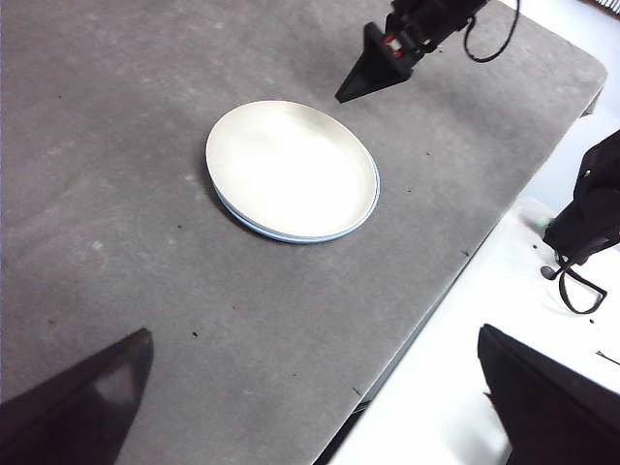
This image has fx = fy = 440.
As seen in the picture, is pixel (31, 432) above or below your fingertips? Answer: below
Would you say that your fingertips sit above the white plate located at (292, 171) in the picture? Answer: no
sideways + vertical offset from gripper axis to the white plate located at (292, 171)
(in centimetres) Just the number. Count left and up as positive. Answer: [+3.2, -4.6]
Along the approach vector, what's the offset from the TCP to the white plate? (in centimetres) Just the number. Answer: 42.1
